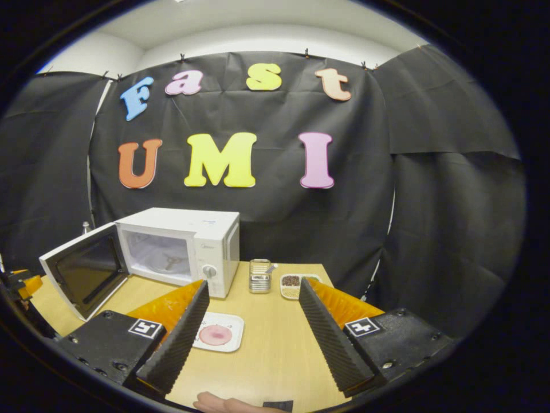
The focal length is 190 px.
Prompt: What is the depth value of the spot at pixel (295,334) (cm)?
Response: 36.8 cm

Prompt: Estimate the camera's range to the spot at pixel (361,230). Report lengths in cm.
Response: 89.1 cm

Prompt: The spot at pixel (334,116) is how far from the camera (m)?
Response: 0.802 m

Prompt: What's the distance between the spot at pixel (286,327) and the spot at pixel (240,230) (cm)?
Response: 56.1 cm

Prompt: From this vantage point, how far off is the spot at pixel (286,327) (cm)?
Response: 39.9 cm

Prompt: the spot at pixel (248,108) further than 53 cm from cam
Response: yes

